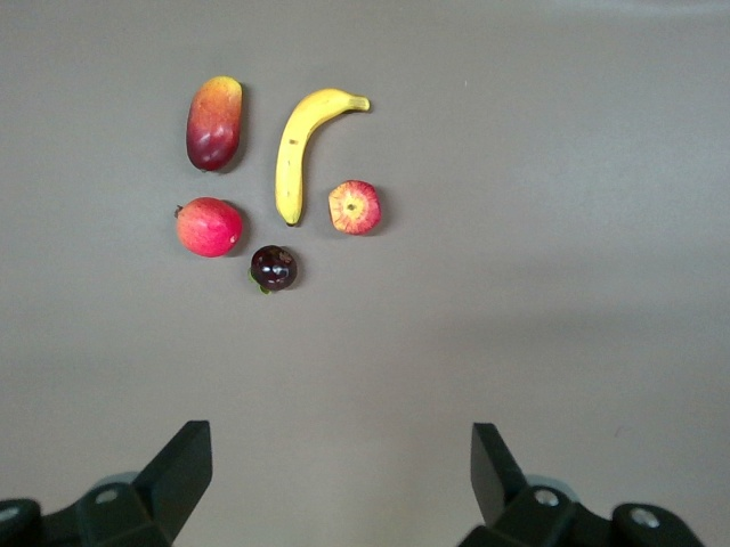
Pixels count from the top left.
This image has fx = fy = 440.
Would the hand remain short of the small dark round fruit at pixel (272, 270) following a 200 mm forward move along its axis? Yes.
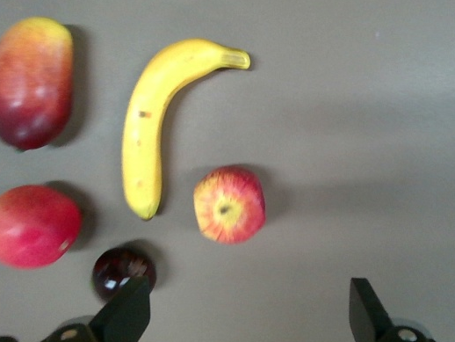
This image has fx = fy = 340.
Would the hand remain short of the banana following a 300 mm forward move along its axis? No.
